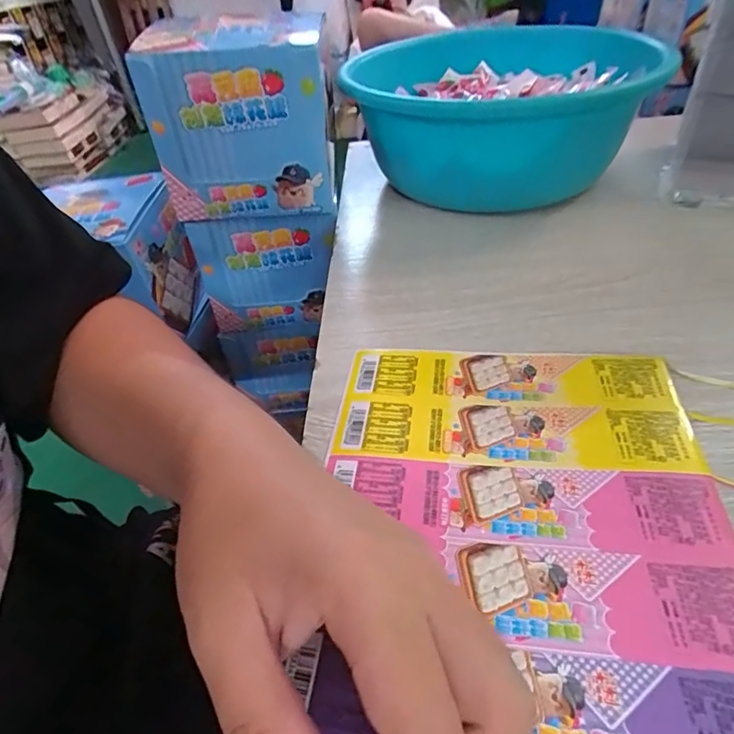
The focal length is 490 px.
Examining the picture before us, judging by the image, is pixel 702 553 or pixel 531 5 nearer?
pixel 702 553

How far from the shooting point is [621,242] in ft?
1.217

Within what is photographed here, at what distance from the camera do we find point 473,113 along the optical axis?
329 millimetres

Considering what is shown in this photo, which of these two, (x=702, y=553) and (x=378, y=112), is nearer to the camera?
(x=702, y=553)

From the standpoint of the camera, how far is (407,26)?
1839 millimetres

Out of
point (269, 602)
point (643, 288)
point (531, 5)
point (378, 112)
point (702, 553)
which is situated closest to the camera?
point (269, 602)

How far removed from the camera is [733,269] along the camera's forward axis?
0.325m

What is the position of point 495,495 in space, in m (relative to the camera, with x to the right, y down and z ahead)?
(0.060, 0.060, 0.226)

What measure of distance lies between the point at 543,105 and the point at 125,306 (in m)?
0.311

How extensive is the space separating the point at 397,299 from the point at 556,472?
17.1 centimetres

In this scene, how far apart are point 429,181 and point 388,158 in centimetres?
5.3

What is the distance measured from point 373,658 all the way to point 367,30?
261.7cm

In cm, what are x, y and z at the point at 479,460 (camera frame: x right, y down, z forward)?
(5.6, 4.6, 24.1)

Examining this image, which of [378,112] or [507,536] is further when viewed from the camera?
[378,112]

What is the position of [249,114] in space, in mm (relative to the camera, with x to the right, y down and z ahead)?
(-96, -207, 401)

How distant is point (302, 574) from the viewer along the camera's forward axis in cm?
13.2

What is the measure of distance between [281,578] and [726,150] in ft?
1.651

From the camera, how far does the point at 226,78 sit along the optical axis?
38.2 centimetres

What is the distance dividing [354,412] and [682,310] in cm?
21.4

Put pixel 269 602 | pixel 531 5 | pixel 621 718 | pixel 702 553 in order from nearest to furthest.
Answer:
pixel 269 602 → pixel 621 718 → pixel 702 553 → pixel 531 5

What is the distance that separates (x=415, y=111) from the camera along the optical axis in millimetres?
361

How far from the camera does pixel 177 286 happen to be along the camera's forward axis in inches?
21.32

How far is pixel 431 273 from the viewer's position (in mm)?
371
